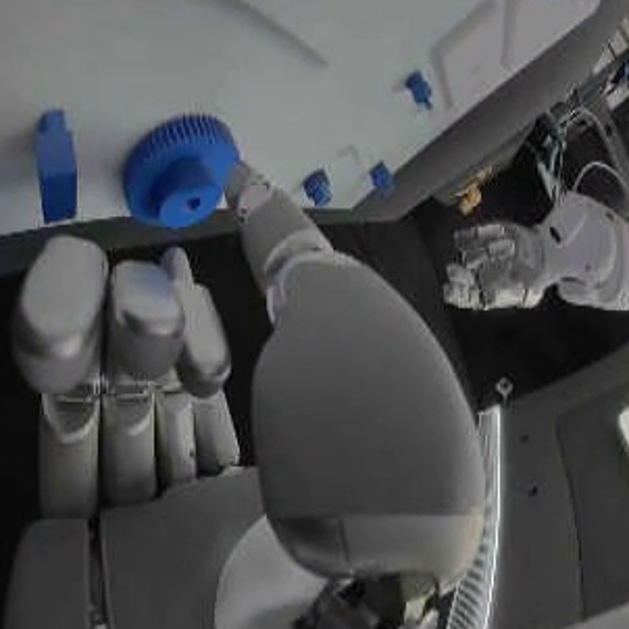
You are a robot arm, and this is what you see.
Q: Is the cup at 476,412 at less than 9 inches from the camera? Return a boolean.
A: no cup in view
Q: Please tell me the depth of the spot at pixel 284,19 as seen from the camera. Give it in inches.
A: 3.1 inches
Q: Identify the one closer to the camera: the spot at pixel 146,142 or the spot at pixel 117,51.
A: the spot at pixel 117,51
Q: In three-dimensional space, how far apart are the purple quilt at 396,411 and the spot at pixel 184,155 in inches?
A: not in frame
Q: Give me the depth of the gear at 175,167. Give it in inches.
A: 4.1 inches
